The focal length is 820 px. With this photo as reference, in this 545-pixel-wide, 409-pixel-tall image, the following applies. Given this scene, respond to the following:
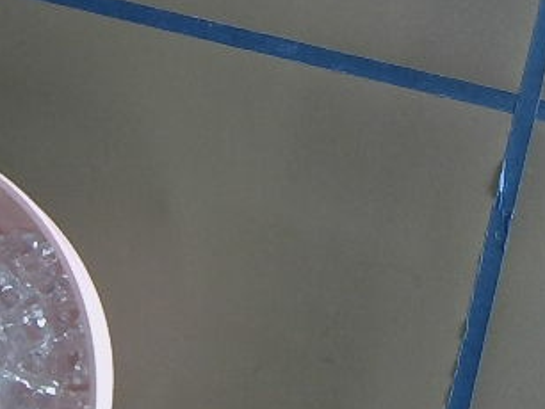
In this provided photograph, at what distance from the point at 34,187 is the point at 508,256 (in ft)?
0.753

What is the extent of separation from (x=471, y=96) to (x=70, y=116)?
197 millimetres

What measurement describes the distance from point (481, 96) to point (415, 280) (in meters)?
0.094

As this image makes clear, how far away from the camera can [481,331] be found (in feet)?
1.242

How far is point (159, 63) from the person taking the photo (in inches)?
16.29

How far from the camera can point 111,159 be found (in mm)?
412

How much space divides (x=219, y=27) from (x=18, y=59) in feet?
0.333

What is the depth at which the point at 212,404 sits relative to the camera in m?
0.392

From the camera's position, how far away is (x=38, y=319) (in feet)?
1.196

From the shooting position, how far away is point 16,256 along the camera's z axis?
1.190 feet

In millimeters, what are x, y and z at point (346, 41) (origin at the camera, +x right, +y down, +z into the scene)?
(36, -81, 402)

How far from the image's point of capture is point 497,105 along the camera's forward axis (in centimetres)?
38.8

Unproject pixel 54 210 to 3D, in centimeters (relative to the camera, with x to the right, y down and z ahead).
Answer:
(-10.4, 0.2, 41.3)

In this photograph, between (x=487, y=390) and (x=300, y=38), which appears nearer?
(x=487, y=390)

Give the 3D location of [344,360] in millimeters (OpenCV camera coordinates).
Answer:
(34, 71, 386)

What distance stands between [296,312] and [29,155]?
0.151 metres

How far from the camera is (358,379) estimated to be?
1.261 feet

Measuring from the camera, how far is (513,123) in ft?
1.267

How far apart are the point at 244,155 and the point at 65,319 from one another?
0.109 m
